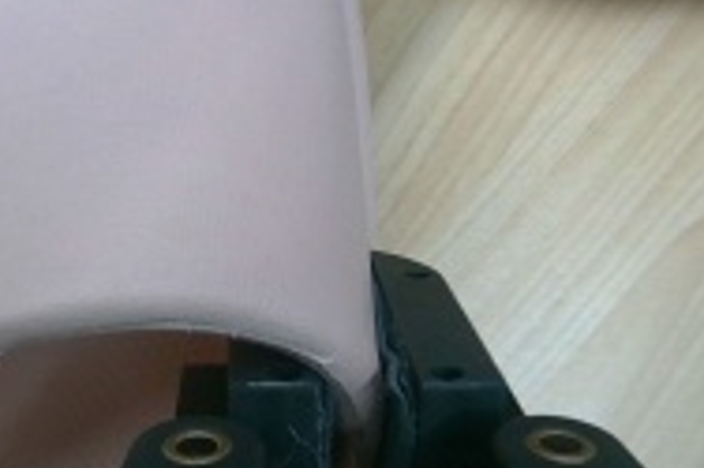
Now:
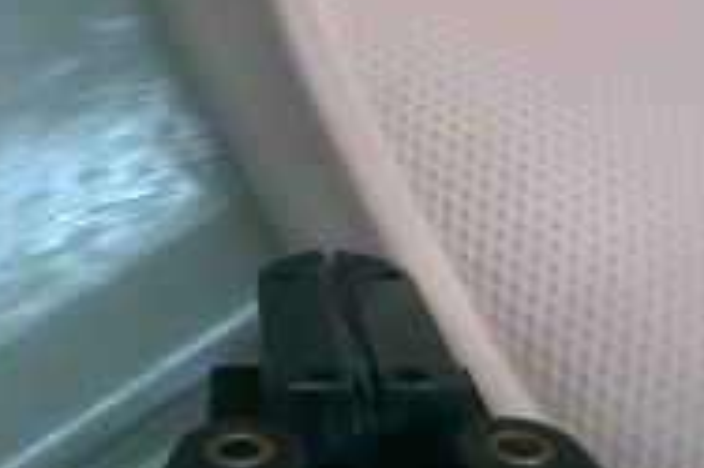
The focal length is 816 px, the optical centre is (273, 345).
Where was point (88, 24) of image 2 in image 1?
out of view
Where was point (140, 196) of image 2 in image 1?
out of view
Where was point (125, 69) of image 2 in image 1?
out of view
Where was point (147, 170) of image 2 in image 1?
out of view
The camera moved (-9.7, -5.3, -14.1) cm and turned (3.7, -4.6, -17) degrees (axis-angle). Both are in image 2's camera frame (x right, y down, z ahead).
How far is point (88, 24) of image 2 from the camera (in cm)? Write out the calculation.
Match in image 1: out of view, so can't triangulate
Depth by eye ≈ 32.8 cm
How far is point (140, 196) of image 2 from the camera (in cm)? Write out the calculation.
Match in image 1: out of view, so can't triangulate
Depth by eye ≈ 32.1 cm
